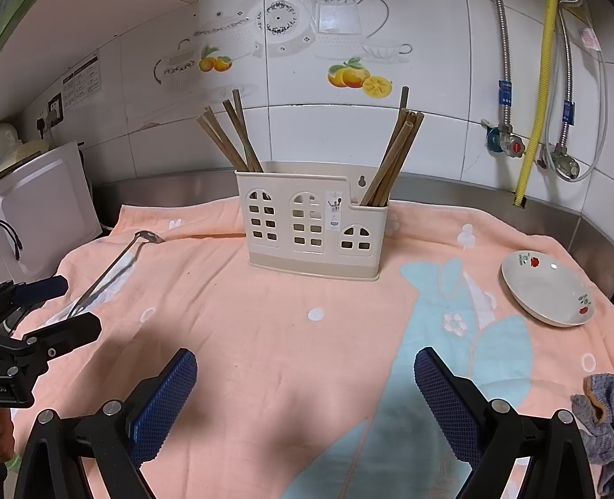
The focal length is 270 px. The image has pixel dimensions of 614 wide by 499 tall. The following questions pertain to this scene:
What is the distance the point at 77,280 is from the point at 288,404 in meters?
0.416

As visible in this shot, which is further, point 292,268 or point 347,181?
point 292,268

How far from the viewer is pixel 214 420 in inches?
7.62

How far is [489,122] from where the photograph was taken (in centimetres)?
33.7

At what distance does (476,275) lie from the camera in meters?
0.367

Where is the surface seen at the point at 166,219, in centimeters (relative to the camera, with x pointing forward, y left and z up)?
(51.2, 29.2, 6.7)

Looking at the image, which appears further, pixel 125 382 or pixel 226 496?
pixel 125 382

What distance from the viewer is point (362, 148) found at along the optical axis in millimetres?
419

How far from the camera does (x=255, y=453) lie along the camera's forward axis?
16.9 cm

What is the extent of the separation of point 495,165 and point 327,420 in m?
0.464

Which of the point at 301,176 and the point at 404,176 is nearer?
the point at 301,176

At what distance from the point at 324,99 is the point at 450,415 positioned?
0.434 meters

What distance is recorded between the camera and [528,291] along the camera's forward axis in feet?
1.022

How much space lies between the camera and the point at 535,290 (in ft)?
1.022

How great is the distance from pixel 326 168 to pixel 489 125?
28.9 centimetres

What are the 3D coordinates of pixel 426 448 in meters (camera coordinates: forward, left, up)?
(0.163, -0.100, -0.161)

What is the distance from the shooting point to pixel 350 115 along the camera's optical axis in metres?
0.394
